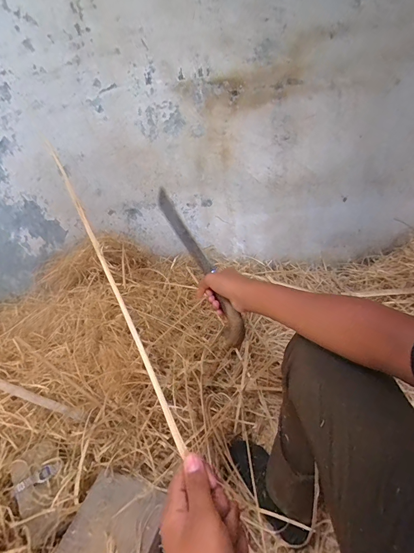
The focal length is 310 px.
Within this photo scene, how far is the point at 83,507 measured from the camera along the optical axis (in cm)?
63.5

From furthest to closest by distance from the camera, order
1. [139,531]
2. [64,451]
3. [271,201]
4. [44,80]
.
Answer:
1. [271,201]
2. [44,80]
3. [64,451]
4. [139,531]

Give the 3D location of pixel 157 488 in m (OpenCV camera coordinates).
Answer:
(-0.102, 0.440, 0.639)

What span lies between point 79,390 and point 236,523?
71.4 centimetres

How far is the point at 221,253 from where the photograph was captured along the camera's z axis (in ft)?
4.042

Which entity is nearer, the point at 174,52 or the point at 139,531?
the point at 139,531

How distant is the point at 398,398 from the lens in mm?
427

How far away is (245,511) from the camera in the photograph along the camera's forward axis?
644mm

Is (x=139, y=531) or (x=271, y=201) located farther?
(x=271, y=201)

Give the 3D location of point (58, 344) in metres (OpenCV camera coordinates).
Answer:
(-0.489, 0.225, 1.015)

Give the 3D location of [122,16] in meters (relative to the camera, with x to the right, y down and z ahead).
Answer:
(-0.215, -0.660, 0.782)

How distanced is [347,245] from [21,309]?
1330mm

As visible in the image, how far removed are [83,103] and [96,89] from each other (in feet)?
0.192

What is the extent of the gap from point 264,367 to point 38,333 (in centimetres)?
78.3

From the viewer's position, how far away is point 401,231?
1.163m

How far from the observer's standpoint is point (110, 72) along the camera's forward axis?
0.860 meters

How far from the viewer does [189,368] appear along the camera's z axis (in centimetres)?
81.5

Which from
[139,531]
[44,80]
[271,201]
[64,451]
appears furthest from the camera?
[271,201]

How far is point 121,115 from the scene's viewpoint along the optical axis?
3.045ft

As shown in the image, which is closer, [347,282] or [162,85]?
[162,85]

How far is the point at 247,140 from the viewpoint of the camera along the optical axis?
3.195 feet

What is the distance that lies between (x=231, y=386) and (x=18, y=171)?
0.976m

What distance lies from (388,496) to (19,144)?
4.011 ft
